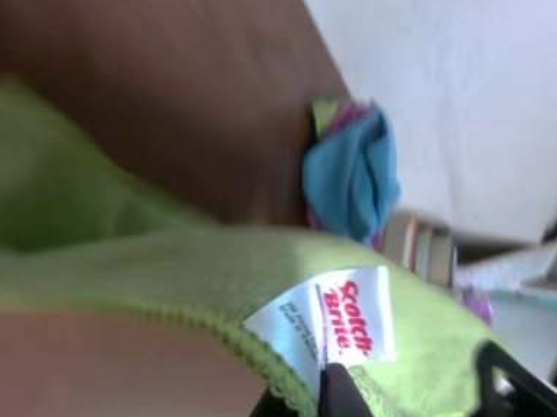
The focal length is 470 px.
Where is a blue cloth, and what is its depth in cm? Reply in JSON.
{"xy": [351, 166], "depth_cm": 55.1}
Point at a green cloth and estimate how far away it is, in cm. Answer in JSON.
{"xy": [7, 223], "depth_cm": 22.5}
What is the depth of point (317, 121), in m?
0.567
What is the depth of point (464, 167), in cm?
99.1
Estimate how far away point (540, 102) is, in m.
0.715
